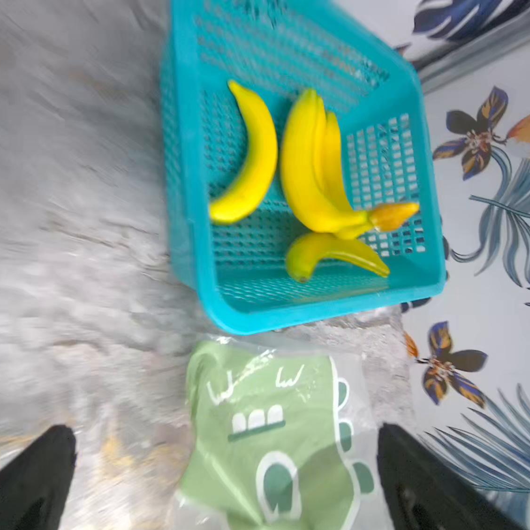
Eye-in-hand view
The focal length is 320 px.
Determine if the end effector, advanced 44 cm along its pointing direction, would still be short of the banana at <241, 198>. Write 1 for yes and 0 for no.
0

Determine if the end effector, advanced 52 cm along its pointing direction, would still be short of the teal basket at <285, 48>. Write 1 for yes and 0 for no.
0

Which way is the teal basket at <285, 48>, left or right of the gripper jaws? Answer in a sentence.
To center on the teal basket at <285, 48>, the arm must translate right.

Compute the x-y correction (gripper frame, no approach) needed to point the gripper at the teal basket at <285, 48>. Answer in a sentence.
To line the gripper up with the teal basket at <285, 48> in its own frame, it should move 5.7 cm right and 12.7 cm up.

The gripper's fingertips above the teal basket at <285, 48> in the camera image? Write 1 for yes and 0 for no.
0.

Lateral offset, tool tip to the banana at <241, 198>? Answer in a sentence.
I need to move sideways to line up with the banana at <241, 198>, and the move is 1.3 cm right.

